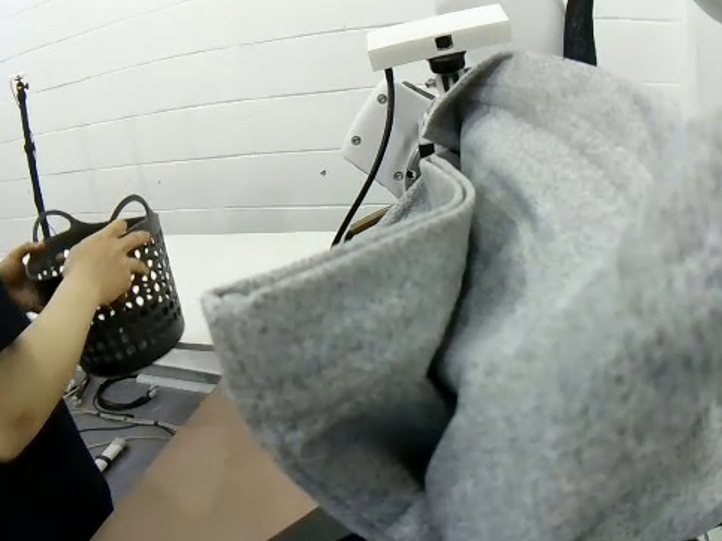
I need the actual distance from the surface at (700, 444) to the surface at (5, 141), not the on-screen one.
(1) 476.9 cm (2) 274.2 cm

2

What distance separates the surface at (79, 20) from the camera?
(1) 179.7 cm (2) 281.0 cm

1

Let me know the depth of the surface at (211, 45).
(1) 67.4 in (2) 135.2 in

1

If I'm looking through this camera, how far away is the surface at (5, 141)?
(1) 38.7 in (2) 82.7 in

2

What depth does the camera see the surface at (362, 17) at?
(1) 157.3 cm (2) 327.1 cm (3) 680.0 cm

1

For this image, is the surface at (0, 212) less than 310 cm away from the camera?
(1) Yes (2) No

1

